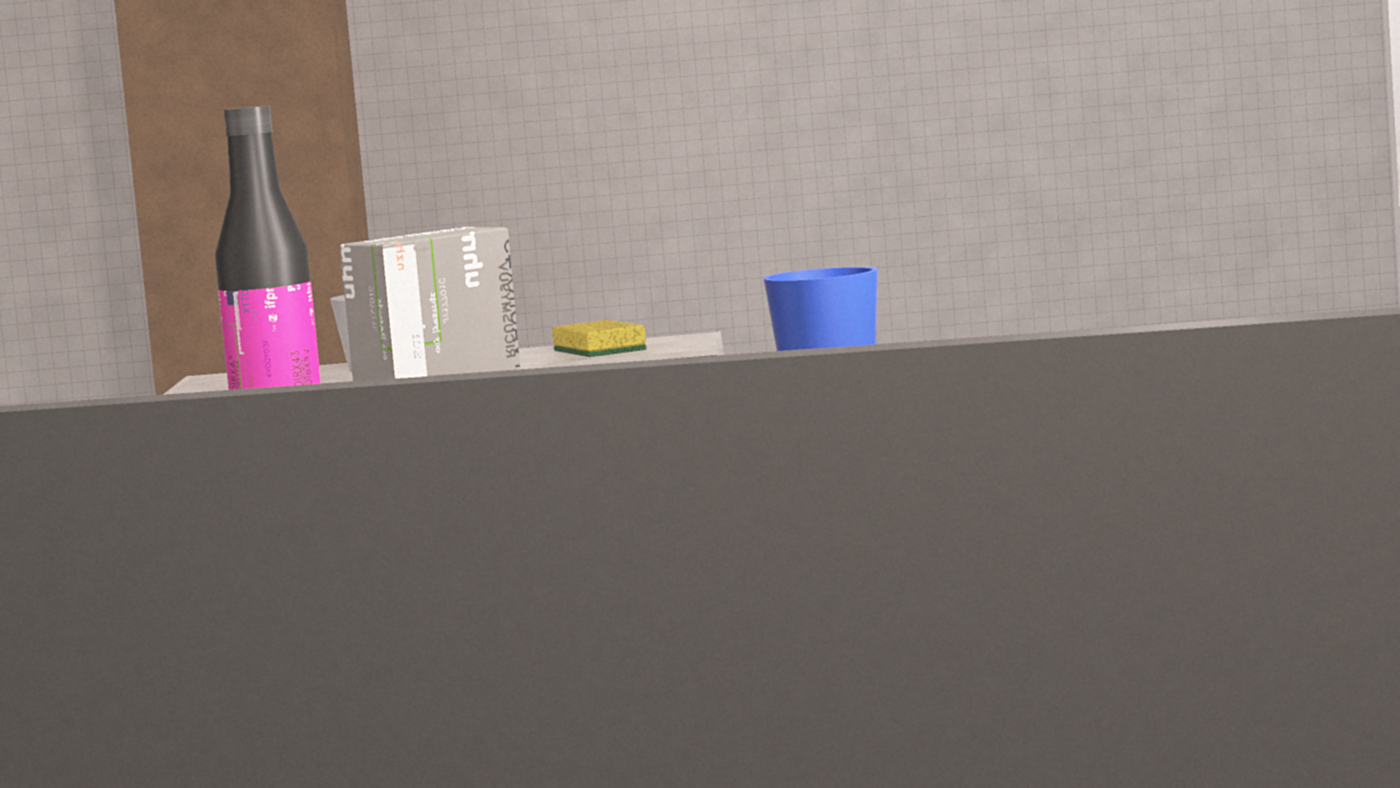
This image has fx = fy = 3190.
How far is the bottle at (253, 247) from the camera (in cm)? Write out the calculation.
Real size ≈ 5.6 cm
Edges: (216, 251), (304, 243)
Apparent size = sqrt((304 - 216)^2 + (251 - 243)^2) = 88 px
Distance from the camera = focal length * real size / apparent size = 3190 * 5.6 / 88 = 203.0 cm
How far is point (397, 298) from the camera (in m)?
1.57
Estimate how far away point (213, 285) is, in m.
3.99
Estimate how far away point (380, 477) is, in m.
1.15
